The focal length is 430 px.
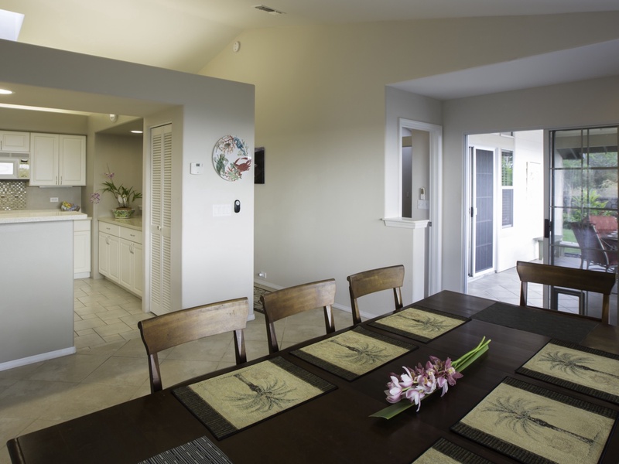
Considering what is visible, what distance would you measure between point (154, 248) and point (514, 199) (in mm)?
5537

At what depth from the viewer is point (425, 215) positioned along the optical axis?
196 inches

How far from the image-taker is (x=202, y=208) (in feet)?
13.0

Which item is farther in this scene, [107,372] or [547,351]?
[107,372]

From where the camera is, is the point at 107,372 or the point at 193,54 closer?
the point at 107,372

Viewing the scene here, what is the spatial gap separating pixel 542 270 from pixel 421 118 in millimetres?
2474

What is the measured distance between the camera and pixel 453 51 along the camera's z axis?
11.6 feet

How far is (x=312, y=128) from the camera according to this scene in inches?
196

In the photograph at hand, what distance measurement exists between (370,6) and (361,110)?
1.02m

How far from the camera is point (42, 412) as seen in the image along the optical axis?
262cm

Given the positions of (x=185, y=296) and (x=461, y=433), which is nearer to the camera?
(x=461, y=433)

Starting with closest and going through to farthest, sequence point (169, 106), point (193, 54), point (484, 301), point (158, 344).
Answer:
point (158, 344)
point (484, 301)
point (169, 106)
point (193, 54)

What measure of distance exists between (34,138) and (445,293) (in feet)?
20.2

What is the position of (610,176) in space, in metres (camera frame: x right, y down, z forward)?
(2.58, -0.47, 3.66)

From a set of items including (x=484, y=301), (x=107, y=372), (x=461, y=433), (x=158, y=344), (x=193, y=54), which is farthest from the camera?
(x=193, y=54)

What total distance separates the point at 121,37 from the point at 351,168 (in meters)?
3.18

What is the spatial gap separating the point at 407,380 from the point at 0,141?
663 cm

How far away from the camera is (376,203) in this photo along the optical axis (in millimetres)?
4301

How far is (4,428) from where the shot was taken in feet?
8.00

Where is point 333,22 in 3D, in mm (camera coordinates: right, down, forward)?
(248, -2204, 4480)

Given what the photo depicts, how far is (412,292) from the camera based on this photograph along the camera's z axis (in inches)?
159

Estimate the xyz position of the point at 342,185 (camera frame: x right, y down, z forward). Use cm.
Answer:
(36, -50, 466)

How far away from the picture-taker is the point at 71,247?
3484mm
